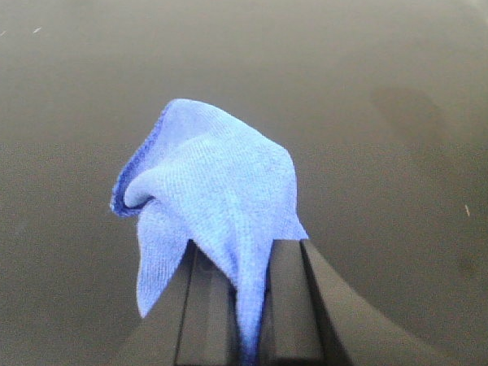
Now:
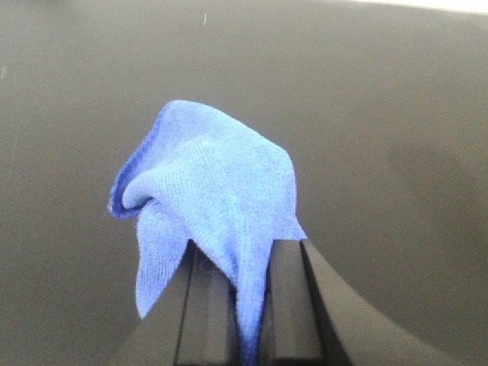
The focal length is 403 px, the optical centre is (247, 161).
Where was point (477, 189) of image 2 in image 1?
[446, 120]
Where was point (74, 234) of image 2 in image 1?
[109, 151]
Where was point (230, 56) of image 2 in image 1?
[233, 19]
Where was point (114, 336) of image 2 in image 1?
hidden
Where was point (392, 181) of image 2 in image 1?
[374, 114]
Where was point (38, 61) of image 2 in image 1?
[65, 24]
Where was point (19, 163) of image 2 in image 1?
[58, 101]
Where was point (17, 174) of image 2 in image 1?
[57, 108]
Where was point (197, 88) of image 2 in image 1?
[204, 44]
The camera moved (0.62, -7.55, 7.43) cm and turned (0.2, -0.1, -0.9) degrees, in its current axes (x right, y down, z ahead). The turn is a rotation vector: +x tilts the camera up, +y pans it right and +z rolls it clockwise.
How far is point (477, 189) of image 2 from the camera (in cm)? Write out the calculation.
In image 1: (446, 120)
Lens distortion: small
Corrected for the turn = (446, 120) rotated by (-0.2, 0.1, 0.9) degrees = (447, 125)
Disparity in y = 125 - 189 = -64 px
Pixels from centre = 125 - 161 = -36 px
Depth = (focal length * move down - pixels from centre * move ahead) / disparity = (403 * (-7.55) - (-36) * 7.43) / (-64) = (-3042.65 - (-267.48)) / (-64) = -2775.17 / (-64) = 43.4 cm
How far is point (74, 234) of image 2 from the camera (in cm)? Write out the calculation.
In image 1: (109, 151)
Lens distortion: small
Corrected for the turn = (109, 151) rotated by (-0.2, 0.1, 0.9) degrees = (110, 150)
Disparity in y = 150 - 234 = -84 px
Pixels from centre = 150 - 161 = -11 px
Depth = (focal length * move down - pixels from centre * move ahead) / disparity = (403 * (-7.55) - (-11) * 7.43) / (-84) = (-3042.65 - (-81.73)) / (-84) = -2960.92 / (-84) = 35.2 cm
